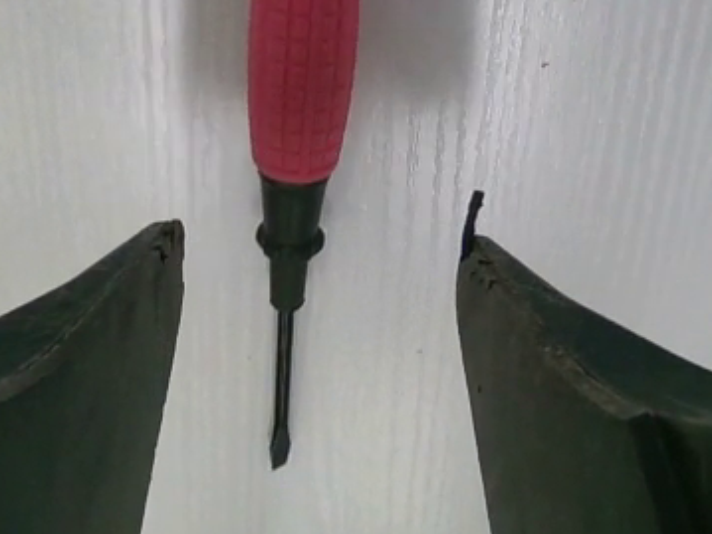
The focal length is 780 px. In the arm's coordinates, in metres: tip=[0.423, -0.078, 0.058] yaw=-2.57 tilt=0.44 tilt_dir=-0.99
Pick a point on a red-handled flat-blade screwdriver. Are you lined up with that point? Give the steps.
Red-handled flat-blade screwdriver: at (306, 76)
Spot straight below the gripper: (317, 200)
Offset right in the picture ≈ -0.002 m
Offset up in the picture ≈ 0.031 m
Picture right, in the arm's axes = (cos(yaw), sin(yaw)) = (cos(-2.57), sin(-2.57)) = (-0.841, -0.541)
Picture up, in the arm's axes = (-sin(yaw), cos(yaw)) = (0.541, -0.841)
Move = offset right * picture right + offset up * picture up = -0.002 * (-0.841, -0.541) + 0.031 * (0.541, -0.841) = (0.018, -0.025) m
New position = tip + move = (0.423, -0.078) + (0.018, -0.025) = (0.441, -0.103) m
Distance to move = sqrt(0.018^2 + (-0.025)^2) = 0.031 m
Lined up (within 0.02 m)? 0.031 >= 0.02, so no
